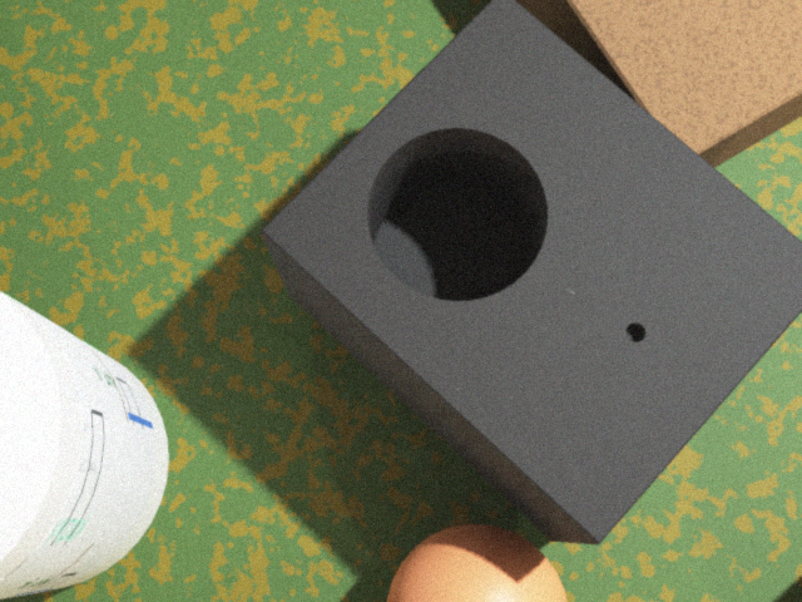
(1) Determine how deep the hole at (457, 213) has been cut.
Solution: 3.9 centimeters.
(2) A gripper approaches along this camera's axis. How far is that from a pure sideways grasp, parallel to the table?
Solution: 78°.
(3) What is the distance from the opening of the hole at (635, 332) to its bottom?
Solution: 0.4 centimeters.
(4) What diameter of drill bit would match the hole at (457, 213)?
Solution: 3.8 centimeters.
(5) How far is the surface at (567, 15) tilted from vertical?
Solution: 0°.
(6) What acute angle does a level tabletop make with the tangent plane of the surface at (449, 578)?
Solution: 36°.
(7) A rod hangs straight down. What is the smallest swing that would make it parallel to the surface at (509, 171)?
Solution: 0°.
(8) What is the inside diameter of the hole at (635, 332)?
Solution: 0.4 centimeters.
